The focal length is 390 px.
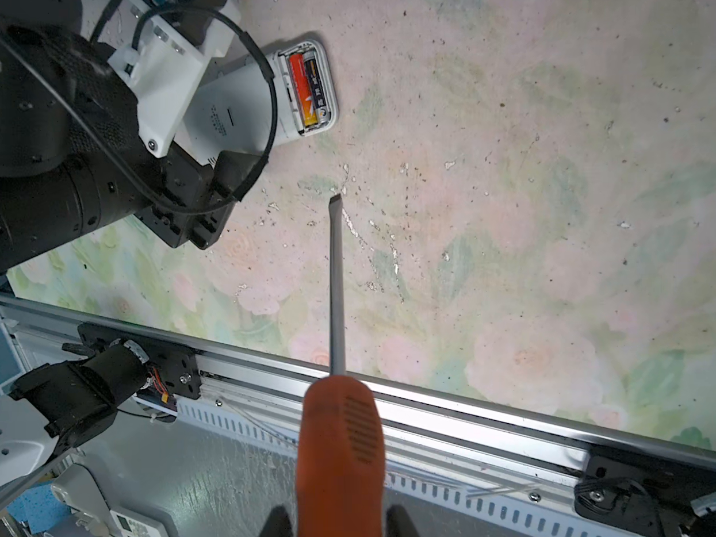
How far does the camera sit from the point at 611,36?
231mm

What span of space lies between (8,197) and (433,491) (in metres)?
0.403

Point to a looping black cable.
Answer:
(274,119)

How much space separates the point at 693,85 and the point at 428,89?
13.9cm

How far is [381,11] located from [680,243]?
8.98 inches

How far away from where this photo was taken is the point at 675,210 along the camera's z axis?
24.6 cm

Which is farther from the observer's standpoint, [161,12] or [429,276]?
[429,276]

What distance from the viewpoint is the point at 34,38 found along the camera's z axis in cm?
13.4

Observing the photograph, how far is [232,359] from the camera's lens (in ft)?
1.423

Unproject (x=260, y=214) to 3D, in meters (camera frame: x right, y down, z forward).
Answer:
(-0.089, -0.044, 0.350)

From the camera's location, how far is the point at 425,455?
376 millimetres

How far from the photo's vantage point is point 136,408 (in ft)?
1.775

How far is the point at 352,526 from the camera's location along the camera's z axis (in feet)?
0.218

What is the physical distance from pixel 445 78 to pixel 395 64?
3.4cm

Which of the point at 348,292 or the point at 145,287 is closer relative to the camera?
the point at 348,292

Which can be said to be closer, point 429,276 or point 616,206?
point 616,206

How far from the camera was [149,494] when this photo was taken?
0.629 m

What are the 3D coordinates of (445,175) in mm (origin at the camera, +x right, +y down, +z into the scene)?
(61, -59, 284)
